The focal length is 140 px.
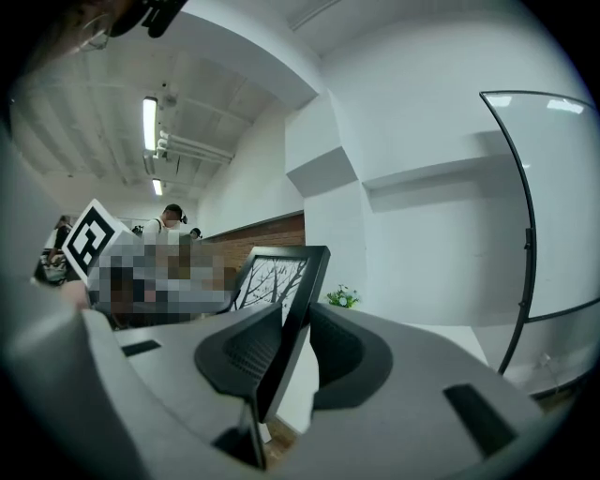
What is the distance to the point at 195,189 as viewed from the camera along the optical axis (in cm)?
388.9

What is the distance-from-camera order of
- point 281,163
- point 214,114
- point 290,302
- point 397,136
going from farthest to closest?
point 214,114 > point 281,163 > point 397,136 > point 290,302

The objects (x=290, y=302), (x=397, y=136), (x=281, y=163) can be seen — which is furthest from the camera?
(x=281, y=163)

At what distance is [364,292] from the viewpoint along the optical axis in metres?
0.657

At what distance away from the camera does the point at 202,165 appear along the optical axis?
111.07 inches

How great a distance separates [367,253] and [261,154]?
163.1cm

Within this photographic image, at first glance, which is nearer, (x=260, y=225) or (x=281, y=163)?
(x=281, y=163)

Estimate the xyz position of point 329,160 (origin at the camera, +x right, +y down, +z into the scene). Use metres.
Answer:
(0.162, -0.400, 0.692)

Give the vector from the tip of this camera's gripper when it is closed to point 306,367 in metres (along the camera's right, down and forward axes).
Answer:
(0.029, 0.350, 0.238)

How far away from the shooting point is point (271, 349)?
94mm

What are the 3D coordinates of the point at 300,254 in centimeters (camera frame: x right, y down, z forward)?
(0.2, 1.9, 14.2)

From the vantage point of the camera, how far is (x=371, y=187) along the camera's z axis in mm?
771

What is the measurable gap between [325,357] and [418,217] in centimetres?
85.3

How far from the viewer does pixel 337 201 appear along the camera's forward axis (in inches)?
31.24

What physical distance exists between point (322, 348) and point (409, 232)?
2.716 feet

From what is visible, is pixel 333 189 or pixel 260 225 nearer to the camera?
pixel 333 189

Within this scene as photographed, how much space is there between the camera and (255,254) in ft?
0.557

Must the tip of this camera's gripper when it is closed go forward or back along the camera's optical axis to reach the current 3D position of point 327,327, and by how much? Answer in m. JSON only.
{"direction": "back", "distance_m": 0.021}

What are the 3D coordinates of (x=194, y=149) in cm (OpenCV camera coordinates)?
(-176.8, -146.9, 186.0)

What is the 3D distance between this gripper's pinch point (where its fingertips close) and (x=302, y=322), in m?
0.022

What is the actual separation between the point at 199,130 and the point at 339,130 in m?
2.612

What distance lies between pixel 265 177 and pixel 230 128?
1.490 m

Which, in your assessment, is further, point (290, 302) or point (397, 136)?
point (397, 136)

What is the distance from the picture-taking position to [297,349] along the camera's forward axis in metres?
0.103

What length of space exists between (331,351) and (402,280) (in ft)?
2.722

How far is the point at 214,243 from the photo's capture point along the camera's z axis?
3099 mm

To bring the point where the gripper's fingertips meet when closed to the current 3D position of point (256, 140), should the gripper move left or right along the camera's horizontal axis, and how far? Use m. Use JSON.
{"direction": "left", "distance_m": 0.582}
